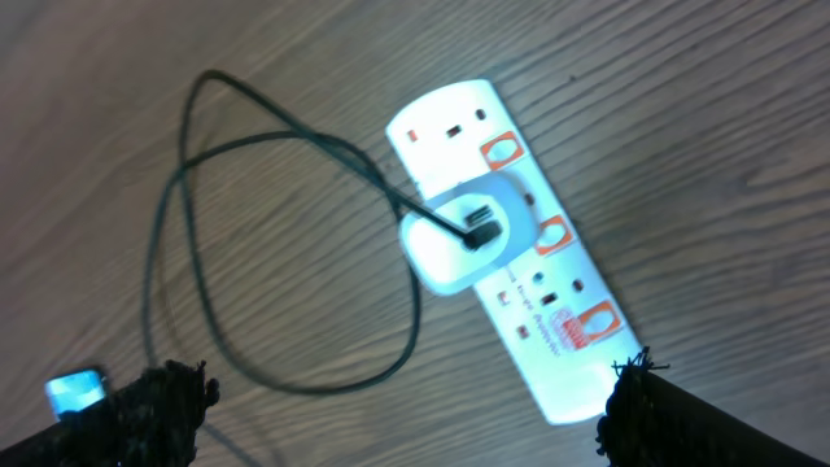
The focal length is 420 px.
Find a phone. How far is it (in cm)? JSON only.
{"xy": [75, 389], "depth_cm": 39.8}
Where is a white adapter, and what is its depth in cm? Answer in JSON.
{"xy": [554, 313], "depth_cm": 23.6}
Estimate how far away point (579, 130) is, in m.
0.24
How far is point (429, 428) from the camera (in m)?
0.30
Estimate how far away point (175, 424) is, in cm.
8.4
